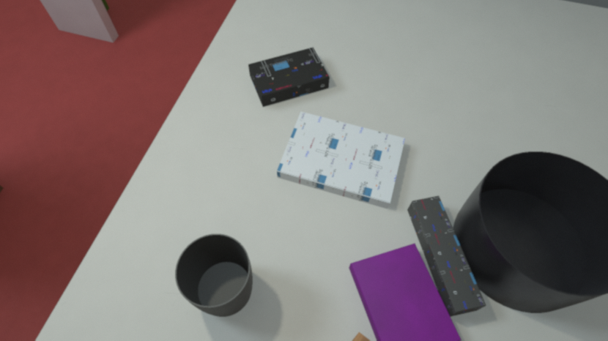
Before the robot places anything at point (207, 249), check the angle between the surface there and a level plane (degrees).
87

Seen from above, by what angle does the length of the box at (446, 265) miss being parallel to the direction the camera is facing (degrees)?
14

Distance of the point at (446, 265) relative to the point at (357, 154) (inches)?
8.0

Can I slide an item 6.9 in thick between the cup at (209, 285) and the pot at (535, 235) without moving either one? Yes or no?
yes

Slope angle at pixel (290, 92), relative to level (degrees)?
90

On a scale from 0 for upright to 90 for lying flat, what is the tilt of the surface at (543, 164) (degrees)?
0

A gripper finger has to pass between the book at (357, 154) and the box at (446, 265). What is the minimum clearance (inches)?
1.1

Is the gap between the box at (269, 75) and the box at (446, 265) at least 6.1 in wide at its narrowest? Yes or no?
yes

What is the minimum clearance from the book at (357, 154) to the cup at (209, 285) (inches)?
5.6

